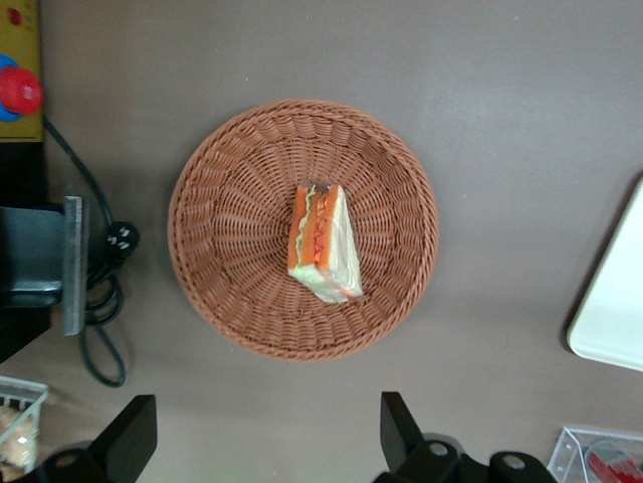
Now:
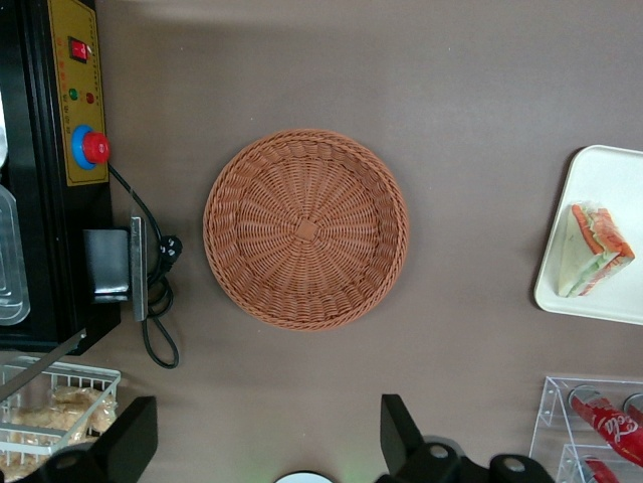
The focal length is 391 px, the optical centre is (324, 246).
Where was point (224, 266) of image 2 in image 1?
[193, 270]
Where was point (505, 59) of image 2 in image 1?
[584, 41]
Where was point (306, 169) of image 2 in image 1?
[313, 155]
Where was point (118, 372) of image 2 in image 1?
[44, 387]
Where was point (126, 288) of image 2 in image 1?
[57, 288]
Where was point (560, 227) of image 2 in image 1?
[611, 259]
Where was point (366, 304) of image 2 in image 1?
[371, 334]
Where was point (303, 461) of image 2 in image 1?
out of view
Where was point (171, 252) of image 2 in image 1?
[123, 244]
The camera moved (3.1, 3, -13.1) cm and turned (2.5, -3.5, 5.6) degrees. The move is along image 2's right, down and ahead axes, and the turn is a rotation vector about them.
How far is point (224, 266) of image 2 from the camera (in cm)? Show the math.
In image 1: (193, 270)
Lens distortion: small
Corrected for the turn = (193, 270) rotated by (-2.5, 3.5, -5.6) degrees = (222, 298)
Disparity in y = 298 − 266 = 32 px
Pixels from centre = 298 − 246 = 52 px
Depth = (focal length × move down − pixels from centre × move ahead) / disparity = (391 × 3 − 52 × (-13.1)) / 32 = (1173 − (-681.2)) / 32 = 1854.2 / 32 = 57.9 cm
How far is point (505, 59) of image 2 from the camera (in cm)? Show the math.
In image 1: (584, 41)
Lens distortion: small
Corrected for the turn = (584, 41) rotated by (-2.5, 3.5, -5.6) degrees = (592, 29)
Disparity in x = 592 − 505 = 87 px
Pixels from centre = 592 − 324 = 268 px
Depth = (focal length × move right − pixels from centre × move ahead) / disparity = (391 × 3.1 − 268 × (-13.1)) / 87 = (1212.1 − (-3510.8)) / 87 = 4722.9 / 87 = 54.3 cm
